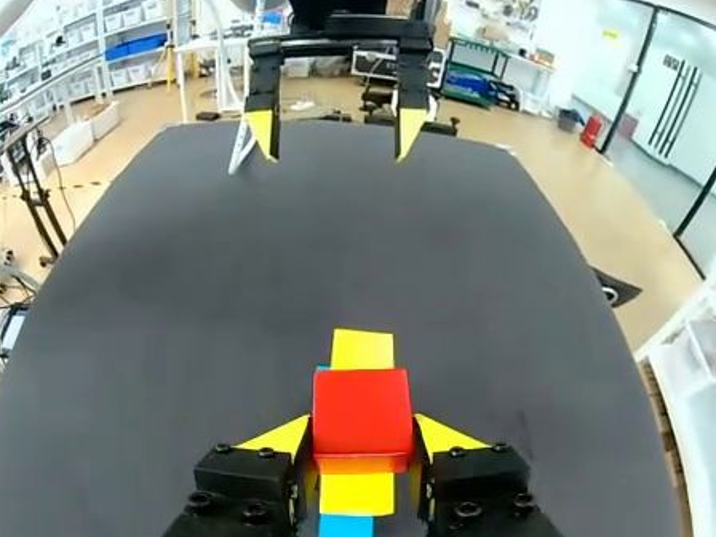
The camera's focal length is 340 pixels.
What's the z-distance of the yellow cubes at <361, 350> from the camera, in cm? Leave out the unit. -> 16.2
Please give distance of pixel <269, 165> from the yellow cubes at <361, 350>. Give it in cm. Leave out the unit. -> 36.2
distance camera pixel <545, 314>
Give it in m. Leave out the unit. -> 0.311
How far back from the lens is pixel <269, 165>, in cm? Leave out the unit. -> 44.6
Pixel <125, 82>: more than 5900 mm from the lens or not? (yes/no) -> No
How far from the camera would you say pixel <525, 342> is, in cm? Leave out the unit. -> 28.3
